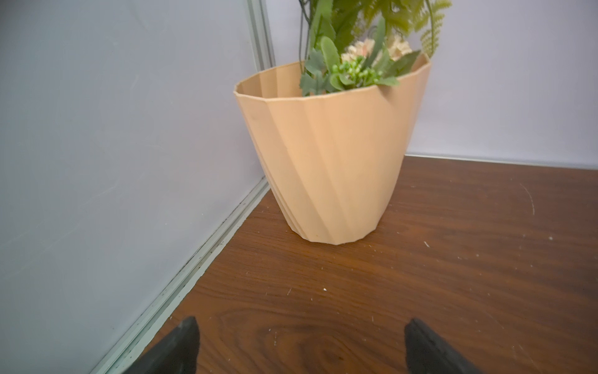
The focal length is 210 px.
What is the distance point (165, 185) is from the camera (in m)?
0.299

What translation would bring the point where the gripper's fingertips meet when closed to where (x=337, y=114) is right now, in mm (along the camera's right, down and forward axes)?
(28, -112, 62)

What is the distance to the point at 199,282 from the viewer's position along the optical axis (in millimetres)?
269

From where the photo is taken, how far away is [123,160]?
25.0 cm

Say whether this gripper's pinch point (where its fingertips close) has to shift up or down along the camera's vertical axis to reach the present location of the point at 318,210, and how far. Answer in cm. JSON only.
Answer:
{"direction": "up", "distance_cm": 4.2}

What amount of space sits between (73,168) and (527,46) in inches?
23.25

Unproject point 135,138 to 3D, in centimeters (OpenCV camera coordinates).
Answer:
(-20.2, -7.4, 25.8)

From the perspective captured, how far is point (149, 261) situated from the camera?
11.50 inches

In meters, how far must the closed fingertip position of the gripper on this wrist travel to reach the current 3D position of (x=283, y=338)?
0.136

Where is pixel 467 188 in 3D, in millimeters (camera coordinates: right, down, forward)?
(271, -22, 339)

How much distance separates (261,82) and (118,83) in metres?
0.159

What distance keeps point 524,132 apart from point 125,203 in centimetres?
61.5

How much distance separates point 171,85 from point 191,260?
0.240 metres

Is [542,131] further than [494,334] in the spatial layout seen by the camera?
Yes

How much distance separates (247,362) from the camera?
0.196 meters

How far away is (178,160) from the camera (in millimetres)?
311

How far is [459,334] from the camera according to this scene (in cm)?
19.0

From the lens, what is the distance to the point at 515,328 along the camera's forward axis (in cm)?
18.9

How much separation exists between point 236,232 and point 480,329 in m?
0.306

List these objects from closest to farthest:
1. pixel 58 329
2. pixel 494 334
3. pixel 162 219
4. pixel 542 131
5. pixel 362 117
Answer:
pixel 362 117, pixel 494 334, pixel 58 329, pixel 162 219, pixel 542 131

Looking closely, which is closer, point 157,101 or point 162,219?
point 157,101

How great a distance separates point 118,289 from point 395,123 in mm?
360

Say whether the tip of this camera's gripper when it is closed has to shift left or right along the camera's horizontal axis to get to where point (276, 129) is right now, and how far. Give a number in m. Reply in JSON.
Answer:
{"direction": "left", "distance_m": 0.020}

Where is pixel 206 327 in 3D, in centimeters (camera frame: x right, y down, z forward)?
(-10.0, 12.4, 22.5)

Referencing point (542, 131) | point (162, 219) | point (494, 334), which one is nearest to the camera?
point (494, 334)

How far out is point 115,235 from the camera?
253 mm
